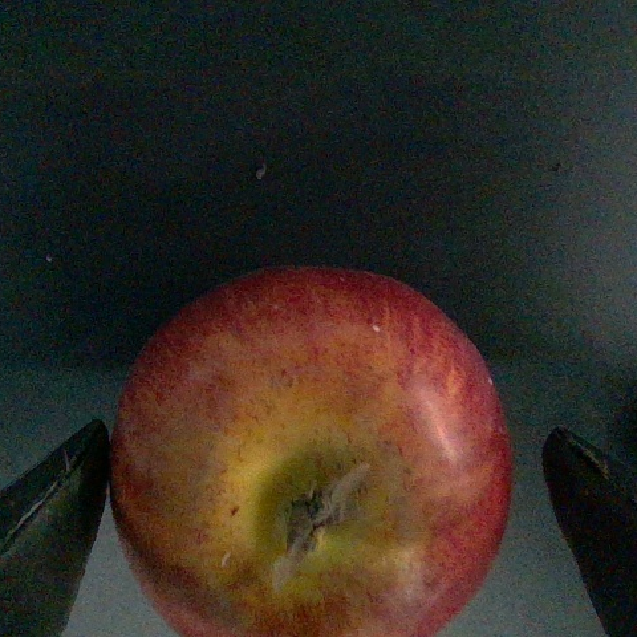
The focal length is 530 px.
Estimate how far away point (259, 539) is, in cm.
7.1
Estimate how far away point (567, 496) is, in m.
0.09
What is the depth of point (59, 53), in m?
0.13
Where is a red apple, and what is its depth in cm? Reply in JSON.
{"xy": [308, 451], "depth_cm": 7.1}
